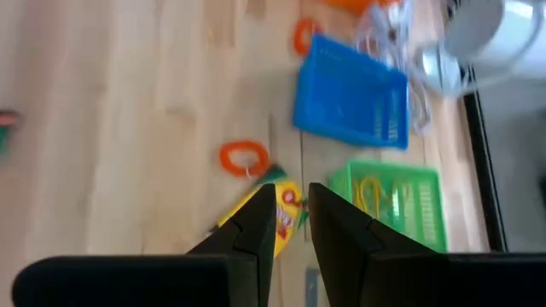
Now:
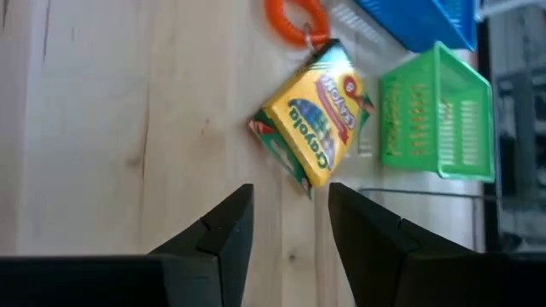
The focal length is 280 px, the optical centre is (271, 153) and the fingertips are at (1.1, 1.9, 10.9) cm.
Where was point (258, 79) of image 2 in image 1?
[213, 202]
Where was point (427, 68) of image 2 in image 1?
[345, 179]
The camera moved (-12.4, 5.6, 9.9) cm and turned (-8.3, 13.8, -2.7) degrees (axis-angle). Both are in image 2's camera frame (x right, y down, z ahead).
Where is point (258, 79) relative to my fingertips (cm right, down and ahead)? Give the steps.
Match in image 1: (213, 202)
Lens distortion: small
Corrected for the turn = (213, 202) rotated by (8.3, -13.8, 2.7) degrees = (137, 159)
Parallax in x = 137 - 258 = -121 px
Pixels from centre = 137 - 271 = -134 px
Depth = (focal length * move right - pixels from centre * move ahead) / parallax = (280 * (-12.4) - (-134) * 9.9) / (-121) = (-3472 - (-1326.6)) / (-121) = -2145.4 / (-121) = 17.7 cm
Right of the camera = (x - centre x) * depth / focal length = (258 - 271) * 17.7 / 280 = -0.8 cm
Down from the camera = (y - centre y) * depth / focal length = (79 - 153) * 17.7 / 280 = -4.7 cm
From the fingertips = (right, down, depth) - fingertips = (-0.8, -4.7, 17.7) - (1.1, 1.9, 10.9) = (-1.9, -6.6, 6.8) cm
Is that point where the fingertips would close? no
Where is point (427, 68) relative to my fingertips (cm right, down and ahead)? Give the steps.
Match in image 1: (345, 179)
Lens distortion: small
Corrected for the turn = (345, 179) rotated by (8.3, -13.8, 2.7) degrees = (275, 140)
Parallax in x = 275 - 427 = -152 px
Pixels from centre = 275 - 271 = 4 px
Depth = (focal length * move right - pixels from centre * move ahead) / parallax = (280 * (-12.4) - 4 * 9.9) / (-152) = (-3472 - 39.6) / (-152) = -3511.6 / (-152) = 23.1 cm
Right of the camera ~ 13.0 cm
Down from the camera ~ -7.1 cm
From the fingertips = (right, down, depth) - fingertips = (13.0, -7.1, 23.1) - (1.1, 1.9, 10.9) = (11.9, -9.0, 12.2) cm
Is that point where the fingertips would close? no
